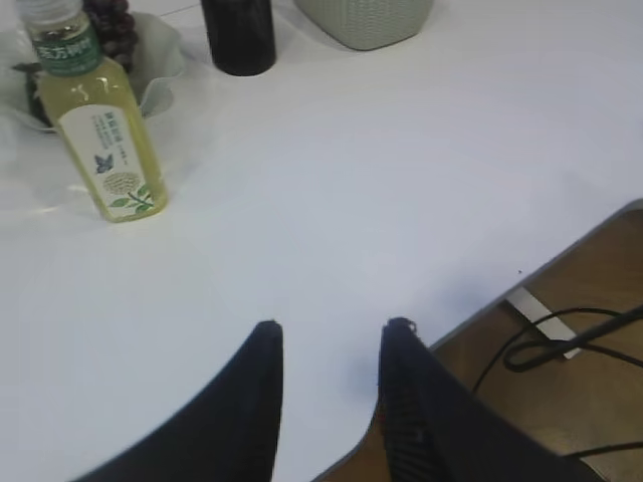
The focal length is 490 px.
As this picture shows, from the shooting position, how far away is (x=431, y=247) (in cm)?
43.7

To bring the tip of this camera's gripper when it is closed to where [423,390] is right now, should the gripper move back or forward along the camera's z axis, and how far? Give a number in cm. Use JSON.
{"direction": "back", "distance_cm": 3.5}

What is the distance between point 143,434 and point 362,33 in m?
0.50

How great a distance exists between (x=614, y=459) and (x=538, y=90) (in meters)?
0.84

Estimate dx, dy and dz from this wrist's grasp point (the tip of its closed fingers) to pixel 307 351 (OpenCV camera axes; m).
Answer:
(-0.013, 0.064, 0.253)

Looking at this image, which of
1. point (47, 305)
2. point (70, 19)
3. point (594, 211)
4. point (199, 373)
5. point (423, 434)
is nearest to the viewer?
point (423, 434)

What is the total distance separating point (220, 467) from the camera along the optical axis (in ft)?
0.21

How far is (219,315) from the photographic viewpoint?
1.281 feet

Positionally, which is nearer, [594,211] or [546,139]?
[594,211]

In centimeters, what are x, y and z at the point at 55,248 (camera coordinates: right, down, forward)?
(-23.0, 2.1, 43.0)

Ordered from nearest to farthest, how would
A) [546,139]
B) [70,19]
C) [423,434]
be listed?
1. [423,434]
2. [70,19]
3. [546,139]

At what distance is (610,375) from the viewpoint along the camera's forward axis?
1.17m

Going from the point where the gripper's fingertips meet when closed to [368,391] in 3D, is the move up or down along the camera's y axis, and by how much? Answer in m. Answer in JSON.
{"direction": "down", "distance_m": 0.088}

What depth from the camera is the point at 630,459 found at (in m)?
1.02

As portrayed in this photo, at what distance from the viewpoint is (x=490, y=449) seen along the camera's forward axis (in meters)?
0.07

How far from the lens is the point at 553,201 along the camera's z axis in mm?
474

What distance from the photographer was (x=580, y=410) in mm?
1120

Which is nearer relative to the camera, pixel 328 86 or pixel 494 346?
pixel 328 86

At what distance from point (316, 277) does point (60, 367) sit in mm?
202

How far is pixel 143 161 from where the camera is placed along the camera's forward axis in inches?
16.07

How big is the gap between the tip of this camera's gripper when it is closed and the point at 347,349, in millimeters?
263

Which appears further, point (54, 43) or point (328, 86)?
point (328, 86)

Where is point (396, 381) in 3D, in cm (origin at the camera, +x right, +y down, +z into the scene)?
(1.4, 3.0, 9.6)

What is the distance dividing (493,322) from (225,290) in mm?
1005

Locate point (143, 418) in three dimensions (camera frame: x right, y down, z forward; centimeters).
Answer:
(-12.3, 13.3, 34.1)

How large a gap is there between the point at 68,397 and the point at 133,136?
19.6 cm

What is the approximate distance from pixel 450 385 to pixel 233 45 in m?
0.55
